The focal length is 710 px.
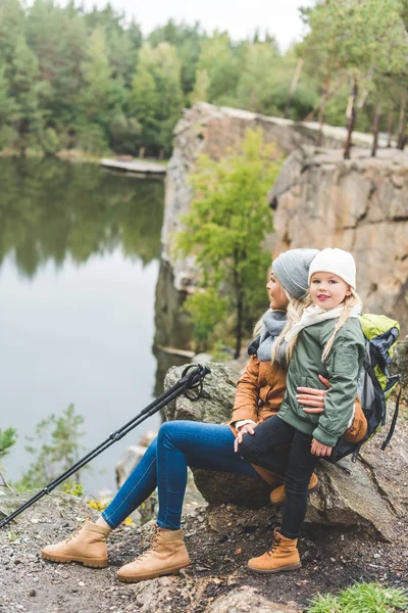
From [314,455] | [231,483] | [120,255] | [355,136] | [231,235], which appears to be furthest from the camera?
[120,255]

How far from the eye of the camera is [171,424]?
4.01 metres

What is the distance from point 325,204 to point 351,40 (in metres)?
5.77

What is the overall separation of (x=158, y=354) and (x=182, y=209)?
49.0ft

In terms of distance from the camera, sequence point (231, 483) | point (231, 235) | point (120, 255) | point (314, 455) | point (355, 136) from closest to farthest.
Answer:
point (314, 455) → point (231, 483) → point (231, 235) → point (355, 136) → point (120, 255)

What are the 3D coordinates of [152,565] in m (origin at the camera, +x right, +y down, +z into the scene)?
(-0.29, 1.48, 4.04)

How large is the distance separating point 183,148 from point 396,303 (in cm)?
2361

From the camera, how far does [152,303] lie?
32188 mm

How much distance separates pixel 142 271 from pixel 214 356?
48.1 feet

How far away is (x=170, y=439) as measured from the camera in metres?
4.01

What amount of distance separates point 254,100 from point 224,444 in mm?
54013

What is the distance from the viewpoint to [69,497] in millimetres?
5652

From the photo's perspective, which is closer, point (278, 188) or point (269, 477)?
point (269, 477)

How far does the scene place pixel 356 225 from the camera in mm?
21312

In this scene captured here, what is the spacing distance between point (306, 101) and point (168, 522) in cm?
4609

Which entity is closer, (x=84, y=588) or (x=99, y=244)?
(x=84, y=588)

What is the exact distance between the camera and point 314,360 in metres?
3.73

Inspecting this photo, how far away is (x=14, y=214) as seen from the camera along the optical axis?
4491cm

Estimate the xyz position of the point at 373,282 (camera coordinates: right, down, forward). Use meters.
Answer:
(4.90, -0.69, 20.41)

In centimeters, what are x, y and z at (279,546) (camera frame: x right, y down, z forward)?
(42, 132, 389)

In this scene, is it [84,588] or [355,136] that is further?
[355,136]

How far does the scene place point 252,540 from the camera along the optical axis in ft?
14.6

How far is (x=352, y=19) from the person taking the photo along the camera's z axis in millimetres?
16891
